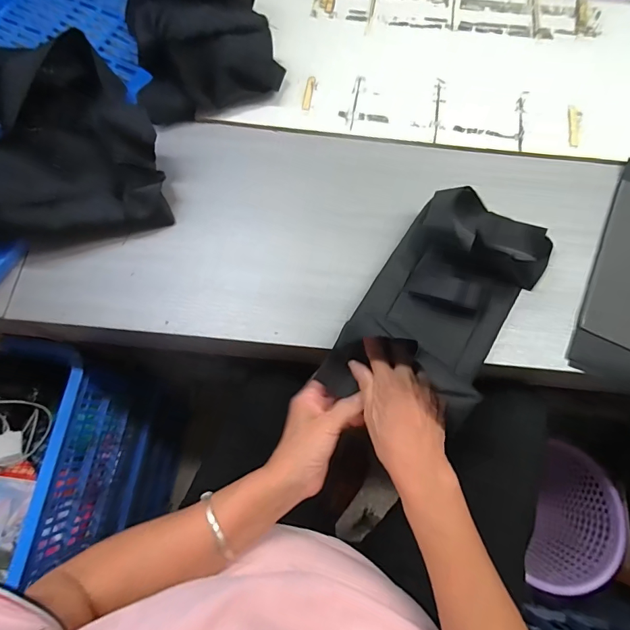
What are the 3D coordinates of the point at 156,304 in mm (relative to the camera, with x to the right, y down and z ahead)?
(-192, -15, 481)

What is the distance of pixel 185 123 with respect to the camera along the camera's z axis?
536mm

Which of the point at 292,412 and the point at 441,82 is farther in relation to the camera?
the point at 441,82

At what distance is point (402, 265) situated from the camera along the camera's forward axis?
0.452 metres

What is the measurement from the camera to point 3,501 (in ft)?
2.270

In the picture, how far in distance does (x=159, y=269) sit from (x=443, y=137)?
1.356ft

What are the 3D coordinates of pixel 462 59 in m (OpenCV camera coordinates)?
(0.214, -0.374, 0.565)

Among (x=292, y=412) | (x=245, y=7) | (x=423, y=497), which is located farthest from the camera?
(x=245, y=7)

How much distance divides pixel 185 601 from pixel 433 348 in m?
0.307

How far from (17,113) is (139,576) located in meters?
0.521

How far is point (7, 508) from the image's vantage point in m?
0.692

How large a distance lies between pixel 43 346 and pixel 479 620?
0.672 m

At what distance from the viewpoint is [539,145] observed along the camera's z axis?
20.71 inches

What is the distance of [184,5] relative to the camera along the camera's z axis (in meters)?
0.472

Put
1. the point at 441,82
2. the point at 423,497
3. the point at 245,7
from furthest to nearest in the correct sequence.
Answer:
the point at 441,82
the point at 245,7
the point at 423,497

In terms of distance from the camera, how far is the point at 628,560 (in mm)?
819

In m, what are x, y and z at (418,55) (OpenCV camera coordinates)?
(0.152, -0.384, 0.568)

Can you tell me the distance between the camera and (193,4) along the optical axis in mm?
472

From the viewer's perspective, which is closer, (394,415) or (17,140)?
(394,415)

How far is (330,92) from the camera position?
21.73 inches

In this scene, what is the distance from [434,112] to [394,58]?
0.361ft

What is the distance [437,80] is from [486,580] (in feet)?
1.944
